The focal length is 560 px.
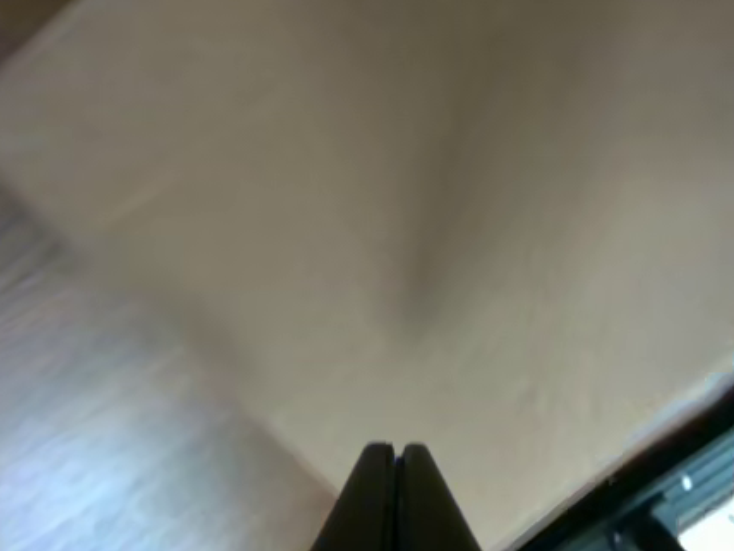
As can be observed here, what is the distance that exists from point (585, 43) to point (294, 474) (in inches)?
9.34

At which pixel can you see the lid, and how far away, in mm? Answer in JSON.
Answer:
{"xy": [455, 203], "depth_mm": 209}

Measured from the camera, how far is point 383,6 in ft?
0.610

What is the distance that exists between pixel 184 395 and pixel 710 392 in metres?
0.335

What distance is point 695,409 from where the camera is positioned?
365mm

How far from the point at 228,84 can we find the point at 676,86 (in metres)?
0.164

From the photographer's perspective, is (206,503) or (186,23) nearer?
(186,23)

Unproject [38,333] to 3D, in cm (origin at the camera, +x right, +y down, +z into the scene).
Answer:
(-12.4, 2.2, 22.0)

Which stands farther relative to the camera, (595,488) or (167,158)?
(595,488)

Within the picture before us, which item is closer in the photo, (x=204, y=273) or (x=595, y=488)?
(x=204, y=273)

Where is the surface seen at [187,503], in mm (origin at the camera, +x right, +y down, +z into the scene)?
(-87, 111, 278)

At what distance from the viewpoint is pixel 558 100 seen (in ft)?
0.655

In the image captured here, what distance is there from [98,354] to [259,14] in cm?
14.5

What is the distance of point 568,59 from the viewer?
0.637 ft

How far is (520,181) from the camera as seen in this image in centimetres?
20.6

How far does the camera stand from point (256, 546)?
305mm

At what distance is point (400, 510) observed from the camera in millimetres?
70

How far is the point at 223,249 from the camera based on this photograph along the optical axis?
0.210 metres
